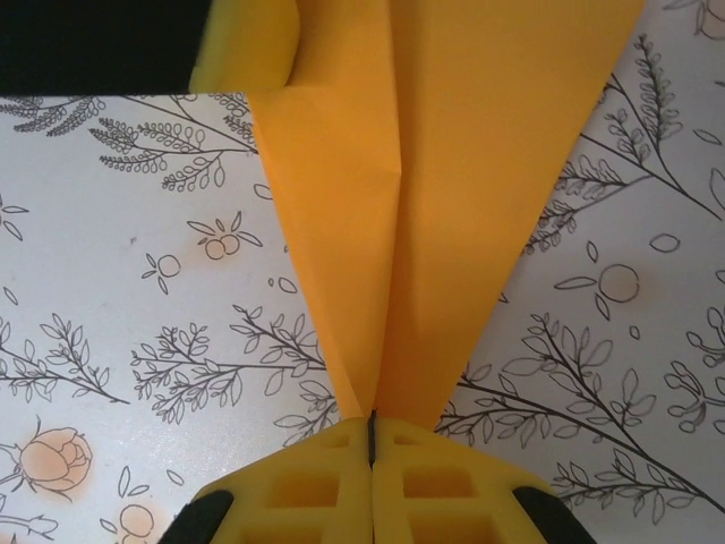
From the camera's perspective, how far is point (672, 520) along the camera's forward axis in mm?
99

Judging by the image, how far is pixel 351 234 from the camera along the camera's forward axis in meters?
0.102

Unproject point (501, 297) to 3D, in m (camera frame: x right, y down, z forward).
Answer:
(0.032, 0.006, 0.104)

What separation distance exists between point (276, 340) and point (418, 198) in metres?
0.048

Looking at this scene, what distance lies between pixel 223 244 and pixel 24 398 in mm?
66

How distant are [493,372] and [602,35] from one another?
0.083 meters

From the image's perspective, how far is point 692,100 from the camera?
10.2 centimetres

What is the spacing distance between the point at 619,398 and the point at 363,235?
0.070 meters

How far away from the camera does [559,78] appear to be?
102 mm

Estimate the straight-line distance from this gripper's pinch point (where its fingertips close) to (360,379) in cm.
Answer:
1.3

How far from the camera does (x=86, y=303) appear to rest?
0.370 feet

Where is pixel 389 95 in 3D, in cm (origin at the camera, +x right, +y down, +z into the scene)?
(0.5, -4.1, 10.2)

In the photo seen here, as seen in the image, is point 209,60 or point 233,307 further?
point 233,307

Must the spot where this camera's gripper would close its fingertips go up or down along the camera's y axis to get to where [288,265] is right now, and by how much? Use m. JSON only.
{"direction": "up", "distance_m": 0.037}

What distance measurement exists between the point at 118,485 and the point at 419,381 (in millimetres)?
81

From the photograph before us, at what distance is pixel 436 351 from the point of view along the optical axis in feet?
0.330

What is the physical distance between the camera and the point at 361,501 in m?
0.061

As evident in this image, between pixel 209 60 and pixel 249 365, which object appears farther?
pixel 249 365

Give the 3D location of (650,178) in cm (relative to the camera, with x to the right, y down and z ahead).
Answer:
(6.6, -2.2, 10.2)

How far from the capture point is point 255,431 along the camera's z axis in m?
0.108

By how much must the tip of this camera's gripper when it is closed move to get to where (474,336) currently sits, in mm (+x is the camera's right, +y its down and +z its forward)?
(24, -21, 8)

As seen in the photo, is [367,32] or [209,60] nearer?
[209,60]

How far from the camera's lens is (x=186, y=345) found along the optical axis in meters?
0.110

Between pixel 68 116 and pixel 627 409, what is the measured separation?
0.514 feet

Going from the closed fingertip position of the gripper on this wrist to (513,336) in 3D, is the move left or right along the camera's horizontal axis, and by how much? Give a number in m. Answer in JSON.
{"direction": "right", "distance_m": 0.033}
